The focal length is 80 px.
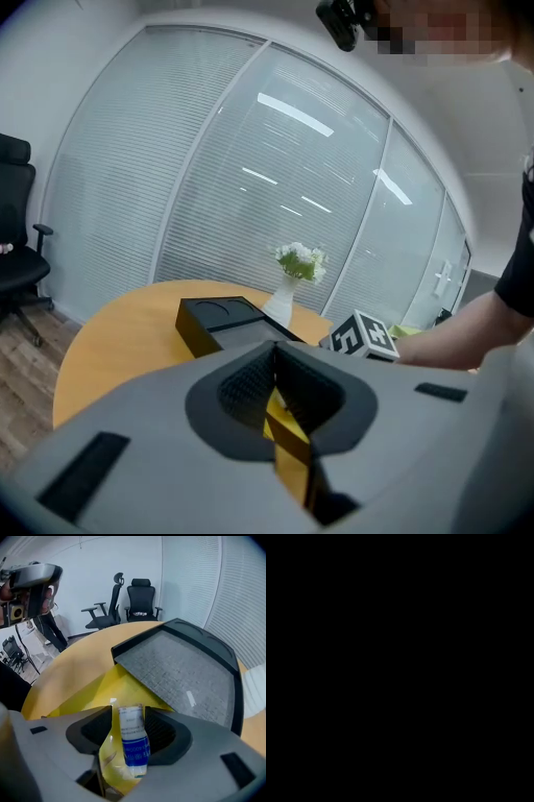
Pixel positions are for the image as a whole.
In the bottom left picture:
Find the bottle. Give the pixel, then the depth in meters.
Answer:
[130,730], 0.081 meters

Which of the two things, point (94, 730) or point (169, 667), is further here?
point (169, 667)

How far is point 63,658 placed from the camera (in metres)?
0.210

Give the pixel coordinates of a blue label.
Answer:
[132,743]

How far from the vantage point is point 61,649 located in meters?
1.170

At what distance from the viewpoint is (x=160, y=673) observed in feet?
0.347

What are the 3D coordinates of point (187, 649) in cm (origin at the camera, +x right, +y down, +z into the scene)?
(10.7, -3.7, 13.6)

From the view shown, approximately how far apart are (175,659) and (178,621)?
0.545ft

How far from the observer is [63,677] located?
17.0 centimetres

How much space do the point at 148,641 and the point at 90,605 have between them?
1854 mm

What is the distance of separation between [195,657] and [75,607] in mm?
2063

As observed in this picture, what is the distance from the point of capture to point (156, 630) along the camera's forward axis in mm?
162

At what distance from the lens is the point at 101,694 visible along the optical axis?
0.143 metres

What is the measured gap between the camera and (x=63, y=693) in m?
0.145

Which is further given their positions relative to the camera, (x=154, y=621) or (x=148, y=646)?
(x=154, y=621)

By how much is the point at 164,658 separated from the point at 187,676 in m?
0.045

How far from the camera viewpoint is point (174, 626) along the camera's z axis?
0.169 metres

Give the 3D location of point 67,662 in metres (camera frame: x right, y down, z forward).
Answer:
(-0.206, -0.021, 0.202)

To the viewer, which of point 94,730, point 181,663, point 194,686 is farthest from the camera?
point 181,663
